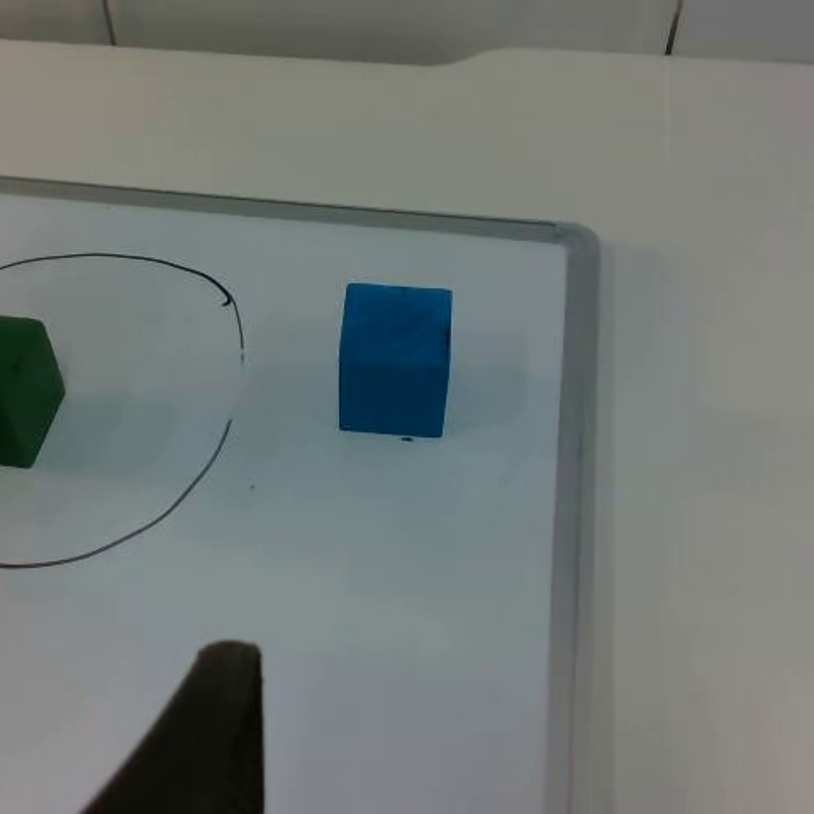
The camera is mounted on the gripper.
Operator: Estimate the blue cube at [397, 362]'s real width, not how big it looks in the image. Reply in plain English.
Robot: Approximately 4.8 cm.
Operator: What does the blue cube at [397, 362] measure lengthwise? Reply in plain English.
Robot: About 6.9 cm.
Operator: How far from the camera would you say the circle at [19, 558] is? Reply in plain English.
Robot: I'd estimate 44.6 cm.
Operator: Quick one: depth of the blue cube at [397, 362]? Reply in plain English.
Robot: Its depth is about 44.3 cm.
